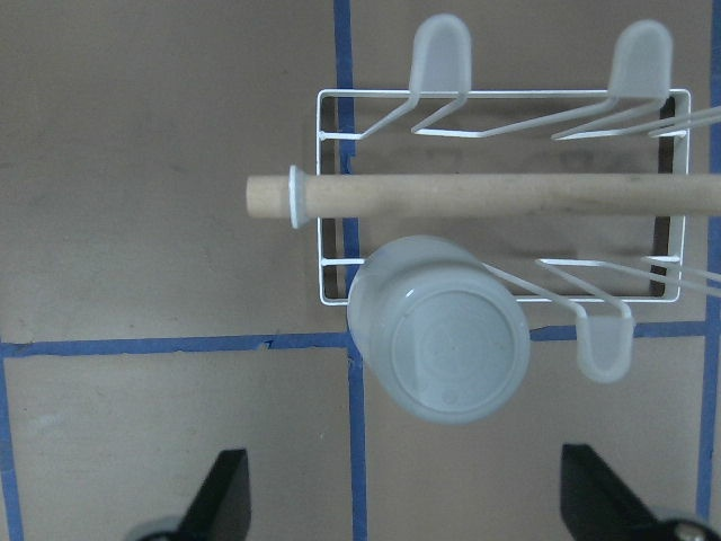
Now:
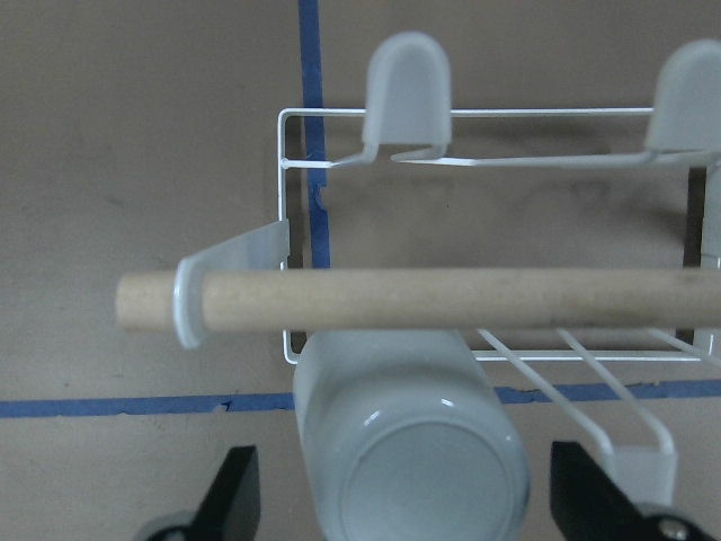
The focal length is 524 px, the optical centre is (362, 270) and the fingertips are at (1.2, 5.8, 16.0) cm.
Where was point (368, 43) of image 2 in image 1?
[392, 35]
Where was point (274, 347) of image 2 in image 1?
[310, 293]
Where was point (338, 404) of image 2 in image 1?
[388, 287]
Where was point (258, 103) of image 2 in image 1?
[299, 86]
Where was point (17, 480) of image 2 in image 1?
[85, 410]
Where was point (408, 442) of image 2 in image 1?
[439, 306]
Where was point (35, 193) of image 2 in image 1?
[109, 161]
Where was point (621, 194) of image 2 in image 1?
[602, 163]
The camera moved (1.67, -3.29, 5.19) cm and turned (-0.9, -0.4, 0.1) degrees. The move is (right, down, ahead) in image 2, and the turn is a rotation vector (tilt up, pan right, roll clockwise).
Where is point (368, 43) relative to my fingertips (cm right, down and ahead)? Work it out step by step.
In image 1: (392, 35)
Lens distortion: small
Without the rotation = (392, 35) rotated by (0.9, 0.4, -0.1) degrees = (395, 25)
Shift in x = 395 - 368 = 27 px
Pixels from centre = 395 - 362 = 33 px
Depth = (focal length · move right - pixels from centre · move ahead) / shift = (524 · 1.67 - 33 · 5.19) / 27 = (875.08 - 171.27) / 27 = 703.81 / 27 = 26.1 cm
Right of the camera = (x - centre x) · depth / focal length = (368 - 362) · 26.1 / 524 = 0.3 cm
Down from the camera = (y - centre y) · depth / focal length = (43 - 270) · 26.1 / 524 = -11.3 cm
From the fingertips = (right, down, depth) - fingertips = (0.3, -11.3, 26.1) - (1.2, 5.8, 16.0) = (-0.9, -17.1, 10.1) cm
Between the fingers? no
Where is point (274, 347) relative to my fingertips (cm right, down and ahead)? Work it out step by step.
In image 1: (310, 293)
Lens distortion: small
Without the rotation = (310, 293) rotated by (0.9, 0.4, -0.1) degrees = (314, 285)
Shift in y = 285 - 347 = -62 px
Pixels from centre = 285 - 270 = 15 px
Depth = (focal length · move down - pixels from centre · move ahead) / shift = (524 · (-3.29) - 15 · 5.19) / (-62) = (-1723.96 - 77.85) / (-62) = -1801.81 / (-62) = 29.1 cm
Right of the camera = (x - centre x) · depth / focal length = (274 - 362) · 29.1 / 524 = -4.9 cm
Down from the camera = (y - centre y) · depth / focal length = (347 - 270) · 29.1 / 524 = 4.3 cm
From the fingertips = (right, down, depth) - fingertips = (-4.9, 4.3, 29.1) - (1.2, 5.8, 16.0) = (-6.1, -1.5, 13.1) cm
Between the fingers? no
